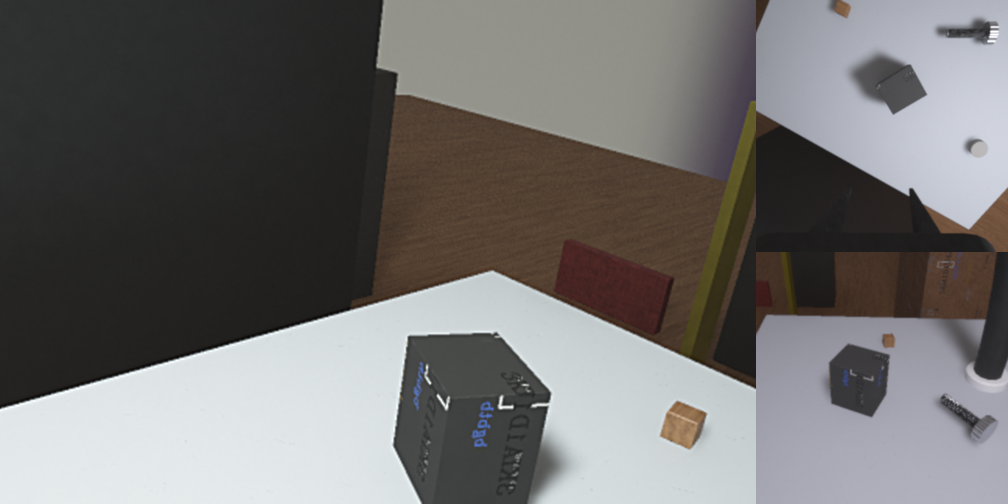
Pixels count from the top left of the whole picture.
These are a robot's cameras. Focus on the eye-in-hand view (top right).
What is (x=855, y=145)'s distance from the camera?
1.802 feet

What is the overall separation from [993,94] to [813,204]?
0.669m

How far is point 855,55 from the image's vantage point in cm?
48.4

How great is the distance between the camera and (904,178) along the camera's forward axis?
22.52 inches

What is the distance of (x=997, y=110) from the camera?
504 millimetres

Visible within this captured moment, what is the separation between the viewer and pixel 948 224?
143.7 cm

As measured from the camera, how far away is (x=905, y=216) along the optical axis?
0.952m

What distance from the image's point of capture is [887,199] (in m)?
0.997

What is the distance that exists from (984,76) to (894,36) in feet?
0.786

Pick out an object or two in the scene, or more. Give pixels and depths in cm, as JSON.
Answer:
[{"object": "bolt", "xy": [985, 33], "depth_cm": 42.6}, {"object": "cylinder", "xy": [978, 148], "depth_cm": 51.3}, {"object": "box", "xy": [901, 89], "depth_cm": 40.8}, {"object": "block", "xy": [842, 8], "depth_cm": 43.4}]

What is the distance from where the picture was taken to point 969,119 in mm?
514

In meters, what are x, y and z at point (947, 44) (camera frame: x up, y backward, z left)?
(0.191, -0.466, -0.155)

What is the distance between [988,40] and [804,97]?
0.448 m

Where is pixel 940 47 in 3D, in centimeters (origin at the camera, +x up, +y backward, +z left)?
(18.5, -46.9, -13.9)
